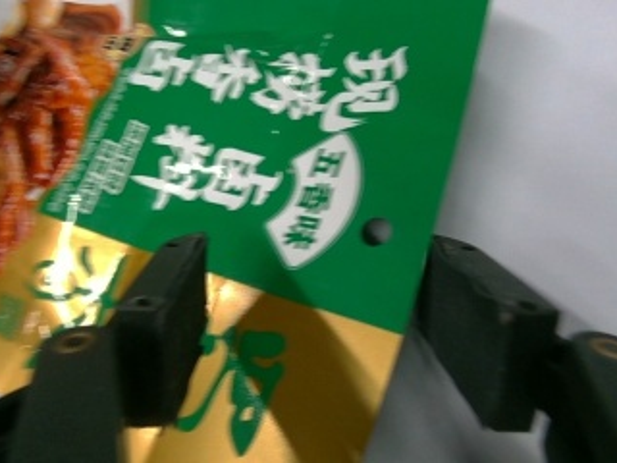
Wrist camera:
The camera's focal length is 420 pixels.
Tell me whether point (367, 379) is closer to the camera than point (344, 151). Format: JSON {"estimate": true}
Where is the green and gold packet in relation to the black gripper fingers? The packet is between the two black gripper fingers.
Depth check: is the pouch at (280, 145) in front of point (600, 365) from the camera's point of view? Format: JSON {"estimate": false}
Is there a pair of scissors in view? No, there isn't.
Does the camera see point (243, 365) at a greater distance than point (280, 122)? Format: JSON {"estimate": false}
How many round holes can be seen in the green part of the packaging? One
